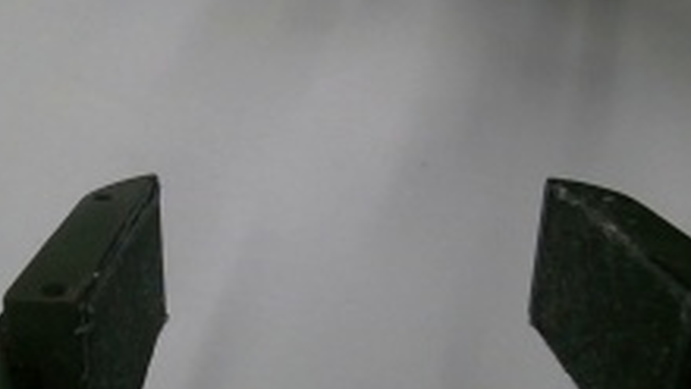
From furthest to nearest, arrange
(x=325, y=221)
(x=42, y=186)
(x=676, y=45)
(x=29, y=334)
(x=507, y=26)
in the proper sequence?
(x=676, y=45) → (x=507, y=26) → (x=325, y=221) → (x=42, y=186) → (x=29, y=334)

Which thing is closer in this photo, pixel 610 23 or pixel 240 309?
pixel 240 309

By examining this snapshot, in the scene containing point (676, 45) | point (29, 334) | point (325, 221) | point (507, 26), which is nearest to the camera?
point (29, 334)

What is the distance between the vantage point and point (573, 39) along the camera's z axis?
0.272m

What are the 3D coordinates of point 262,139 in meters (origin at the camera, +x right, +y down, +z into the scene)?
(-0.026, -0.017, 0.206)

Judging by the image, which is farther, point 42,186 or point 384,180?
point 384,180

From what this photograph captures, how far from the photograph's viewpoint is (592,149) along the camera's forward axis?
248mm

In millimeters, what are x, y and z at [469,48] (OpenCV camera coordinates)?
(44, -53, 253)

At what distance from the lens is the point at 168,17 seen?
0.710 feet

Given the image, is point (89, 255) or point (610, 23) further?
point (610, 23)

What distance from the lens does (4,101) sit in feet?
0.603

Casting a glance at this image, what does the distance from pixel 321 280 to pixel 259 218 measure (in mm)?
25

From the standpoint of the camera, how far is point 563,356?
0.343 ft

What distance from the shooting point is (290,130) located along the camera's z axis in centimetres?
21.1

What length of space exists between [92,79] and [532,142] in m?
0.146

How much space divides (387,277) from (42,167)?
101 mm

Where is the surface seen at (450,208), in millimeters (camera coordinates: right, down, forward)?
(32, 5, 216)

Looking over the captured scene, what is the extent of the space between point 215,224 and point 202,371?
0.137 feet

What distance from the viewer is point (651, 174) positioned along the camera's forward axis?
252mm

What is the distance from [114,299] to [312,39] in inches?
6.61

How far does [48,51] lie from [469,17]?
15.0 centimetres

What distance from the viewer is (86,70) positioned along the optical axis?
0.647ft

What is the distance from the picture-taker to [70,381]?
6.9 cm
